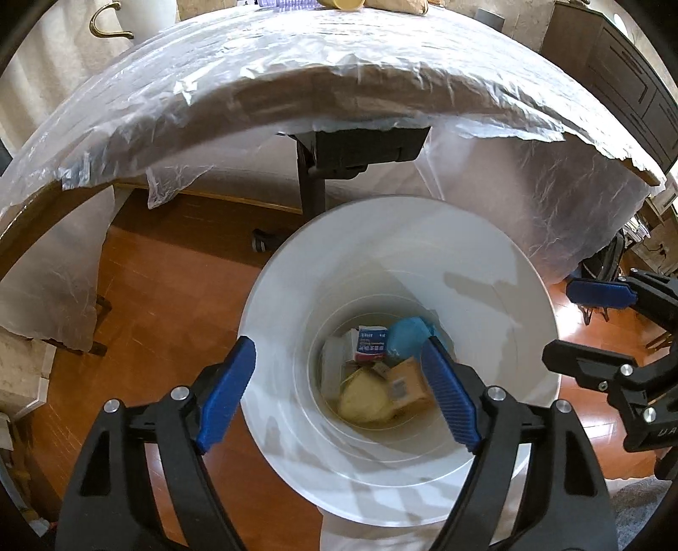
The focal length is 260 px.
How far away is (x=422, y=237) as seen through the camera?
23.5cm

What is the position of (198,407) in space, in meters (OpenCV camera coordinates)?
(-0.043, 0.041, 0.065)

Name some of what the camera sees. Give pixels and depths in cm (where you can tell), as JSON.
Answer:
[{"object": "red-and-blue packet", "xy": [371, 343]}, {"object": "yellow wad", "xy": [362, 403]}, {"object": "white trash bin", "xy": [529, 305], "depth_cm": 18.9}, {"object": "tan cardboard box", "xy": [409, 383]}, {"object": "white plastic case", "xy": [332, 360]}, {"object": "black leg", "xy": [311, 186], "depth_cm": 52.3}]

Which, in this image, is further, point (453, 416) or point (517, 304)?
point (517, 304)

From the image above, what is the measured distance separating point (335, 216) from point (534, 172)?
0.401 metres

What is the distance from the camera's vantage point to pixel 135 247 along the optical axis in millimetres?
982

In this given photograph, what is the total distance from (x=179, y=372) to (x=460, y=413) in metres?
1.000

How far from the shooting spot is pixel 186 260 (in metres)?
0.966

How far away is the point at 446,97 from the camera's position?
0.163 ft

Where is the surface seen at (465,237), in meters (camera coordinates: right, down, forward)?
(0.118, -0.036, 0.218)

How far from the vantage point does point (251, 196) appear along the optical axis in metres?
0.774

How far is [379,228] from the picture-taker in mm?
228

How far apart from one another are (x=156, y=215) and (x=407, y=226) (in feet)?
4.315

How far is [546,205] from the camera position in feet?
1.089

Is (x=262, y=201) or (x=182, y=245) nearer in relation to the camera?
(x=262, y=201)

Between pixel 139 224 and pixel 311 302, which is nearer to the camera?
pixel 311 302

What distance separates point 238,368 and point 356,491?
0.146m

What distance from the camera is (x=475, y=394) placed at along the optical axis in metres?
0.071
